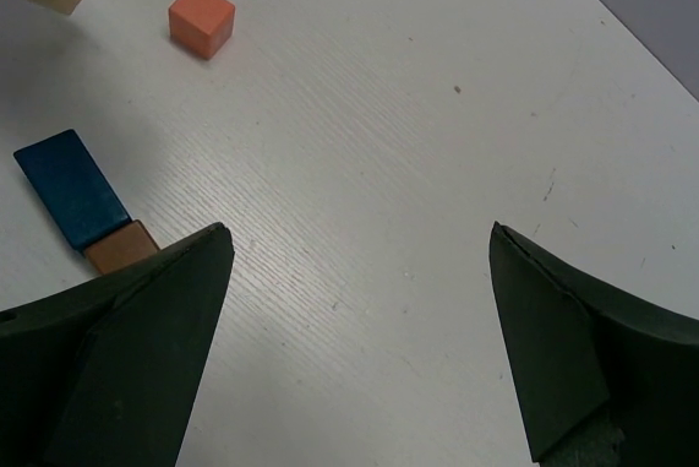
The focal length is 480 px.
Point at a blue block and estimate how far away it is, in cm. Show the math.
Location: (59, 168)
Opposite edges: (42, 141), (104, 237)
Size in the image = √((104 - 42)² + (237 - 141)²) = 114 px
Physical size ≈ 5.9 cm
Distance = focal length × physical size / size in the image = 480 × 5.9 / 114 = 24.8 cm
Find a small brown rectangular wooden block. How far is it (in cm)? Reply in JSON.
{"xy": [127, 245], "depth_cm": 24.3}
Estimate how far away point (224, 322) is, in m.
0.28
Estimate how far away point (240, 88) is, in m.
0.32
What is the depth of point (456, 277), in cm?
33.7
